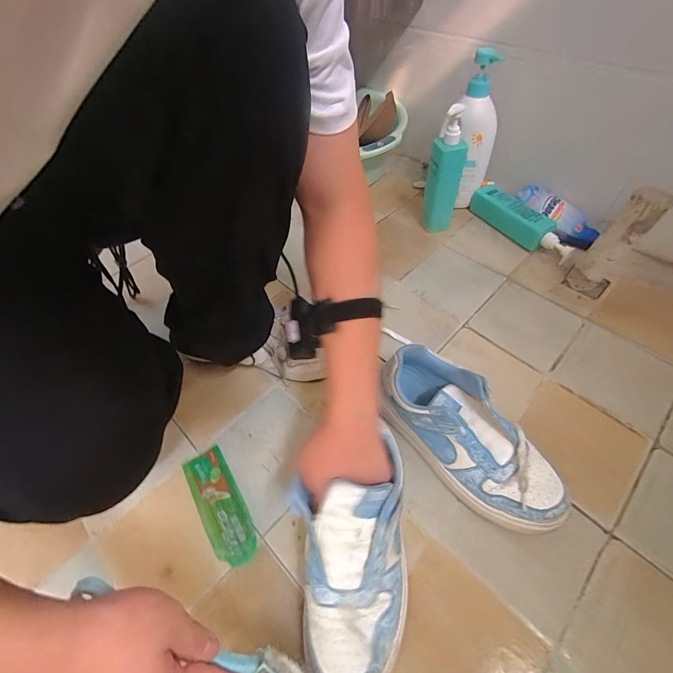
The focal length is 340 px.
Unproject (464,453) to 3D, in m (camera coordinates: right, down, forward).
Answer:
(0.154, 0.141, 0.408)

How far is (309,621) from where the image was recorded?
330 millimetres

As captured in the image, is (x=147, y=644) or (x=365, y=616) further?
(x=365, y=616)

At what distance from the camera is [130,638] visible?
0.761ft

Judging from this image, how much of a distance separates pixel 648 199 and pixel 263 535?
2.432ft

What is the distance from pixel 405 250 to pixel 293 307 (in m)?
0.429

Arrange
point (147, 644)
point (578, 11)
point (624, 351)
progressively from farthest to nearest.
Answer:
point (578, 11) → point (624, 351) → point (147, 644)

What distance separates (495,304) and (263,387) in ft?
1.457

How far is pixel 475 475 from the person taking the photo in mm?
406

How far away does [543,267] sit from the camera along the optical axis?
0.685m

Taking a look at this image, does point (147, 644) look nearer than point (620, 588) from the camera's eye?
Yes

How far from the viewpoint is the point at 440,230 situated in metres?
0.749

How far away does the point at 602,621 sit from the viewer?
0.372 meters

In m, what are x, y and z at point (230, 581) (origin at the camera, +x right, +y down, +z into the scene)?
(-0.124, 0.286, 0.395)

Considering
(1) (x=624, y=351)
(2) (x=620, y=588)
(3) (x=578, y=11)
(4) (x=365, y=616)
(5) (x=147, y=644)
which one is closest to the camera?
(5) (x=147, y=644)

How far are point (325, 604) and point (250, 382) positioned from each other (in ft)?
1.021

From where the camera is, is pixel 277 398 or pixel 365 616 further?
pixel 277 398

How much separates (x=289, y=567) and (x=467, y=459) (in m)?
0.249

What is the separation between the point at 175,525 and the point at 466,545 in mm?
364

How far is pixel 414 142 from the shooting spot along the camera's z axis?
2.917 feet

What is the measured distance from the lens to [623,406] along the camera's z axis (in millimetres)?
496

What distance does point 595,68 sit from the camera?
0.737 m

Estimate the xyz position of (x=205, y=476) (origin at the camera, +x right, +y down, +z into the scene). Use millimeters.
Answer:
(-179, 192, 462)
